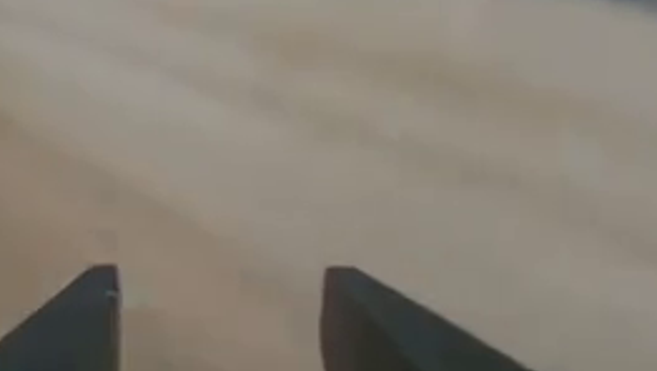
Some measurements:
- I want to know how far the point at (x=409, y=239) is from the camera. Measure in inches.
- 6.6 inches
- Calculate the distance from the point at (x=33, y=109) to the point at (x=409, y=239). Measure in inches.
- 4.2 inches
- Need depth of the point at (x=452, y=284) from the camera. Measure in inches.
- 6.3 inches
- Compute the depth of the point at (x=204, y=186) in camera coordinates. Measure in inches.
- 7.2 inches
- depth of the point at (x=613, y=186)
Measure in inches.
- 6.6 inches
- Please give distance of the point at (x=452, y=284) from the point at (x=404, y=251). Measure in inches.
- 0.4 inches
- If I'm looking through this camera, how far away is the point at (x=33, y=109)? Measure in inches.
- 8.2 inches
